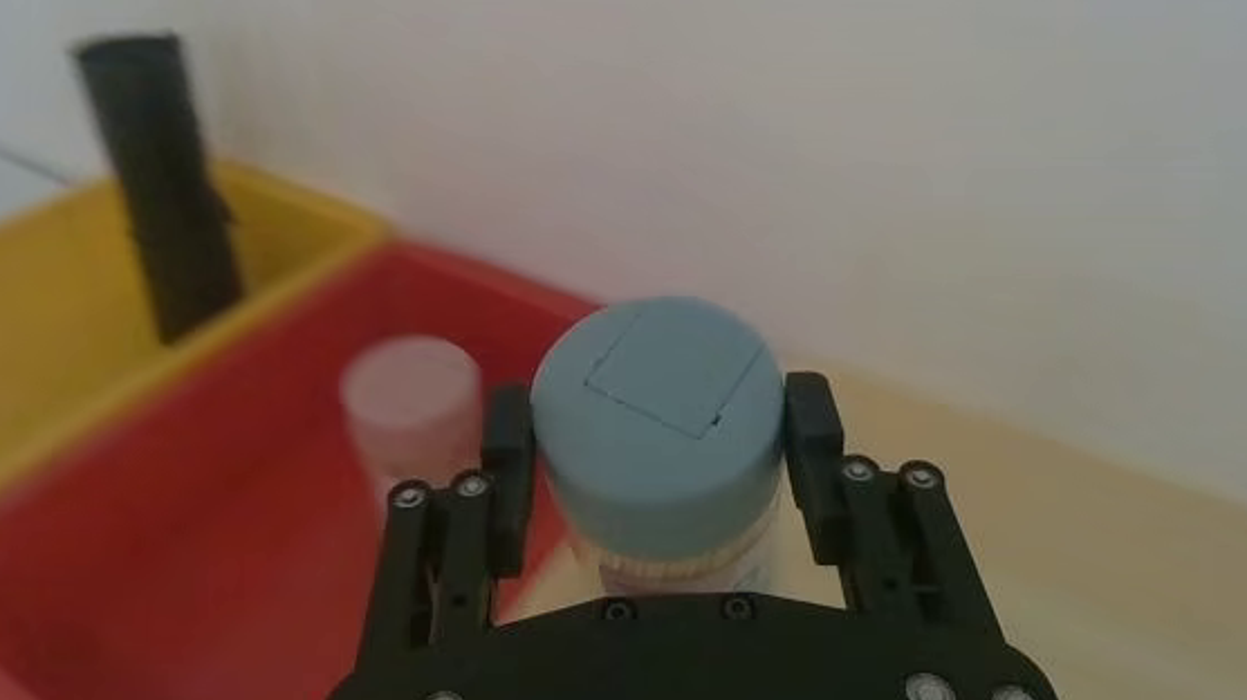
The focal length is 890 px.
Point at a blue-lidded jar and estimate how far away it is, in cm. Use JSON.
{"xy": [658, 402], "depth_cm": 16.4}
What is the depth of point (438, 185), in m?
0.432
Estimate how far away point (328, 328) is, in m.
0.408
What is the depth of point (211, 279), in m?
0.435
